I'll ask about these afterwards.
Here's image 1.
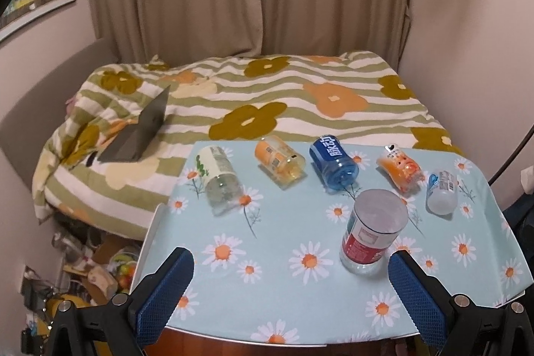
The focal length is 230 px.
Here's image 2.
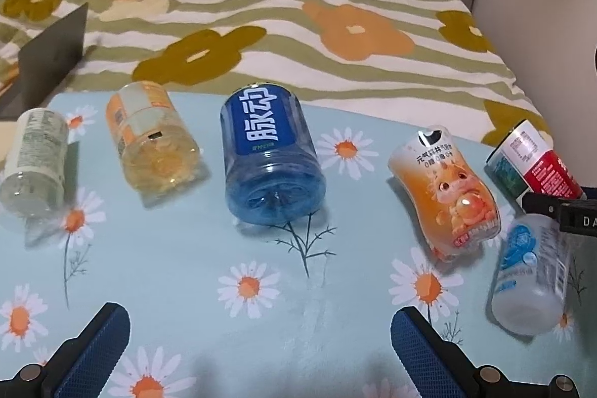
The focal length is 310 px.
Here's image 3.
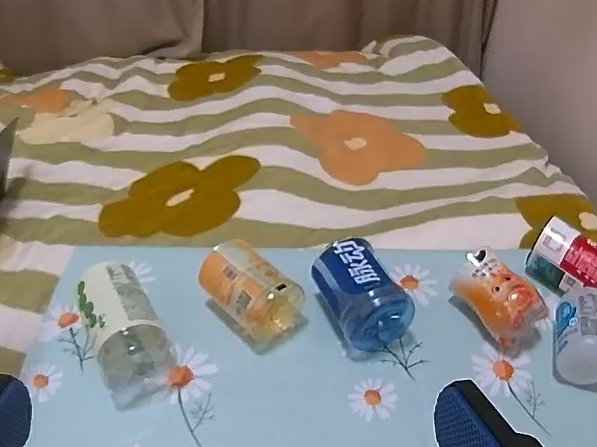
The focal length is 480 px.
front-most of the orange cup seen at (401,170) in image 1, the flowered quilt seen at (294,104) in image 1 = orange cup
